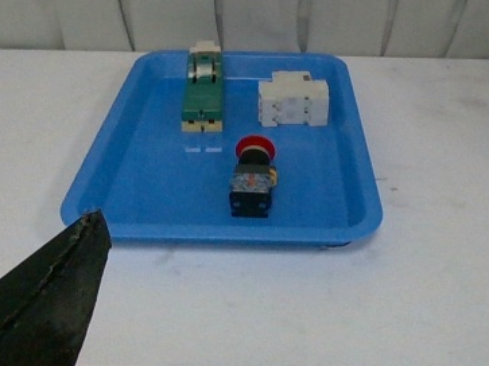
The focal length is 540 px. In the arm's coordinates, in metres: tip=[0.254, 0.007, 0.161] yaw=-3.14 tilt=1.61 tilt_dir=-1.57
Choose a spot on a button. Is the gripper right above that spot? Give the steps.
Button: at (256, 176)
Going straight down, the gripper lands: below the image
Offset right in the image ≈ -0.013 m
Offset up in the image ≈ 0.308 m
Image right, in the arm's axes = (cos(yaw), sin(yaw)) = (cos(-3.14), sin(-3.14)) = (-1.000, -0.002)
Image up, in the arm's axes = (-sin(yaw), cos(yaw)) = (0.002, -1.000)
Move = offset right · image right + offset up · image up = -0.013 · (-1.000, -0.002) + 0.308 · (0.002, -1.000) = (0.014, -0.308) m
Goal = tip + move = (0.254, 0.007) + (0.014, -0.308) = (0.268, -0.301) m
Distance to move = √(0.014² + (-0.308)²) = 0.308 m
Lined up (within 0.02 m)? 0.308 ≥ 0.02, so no
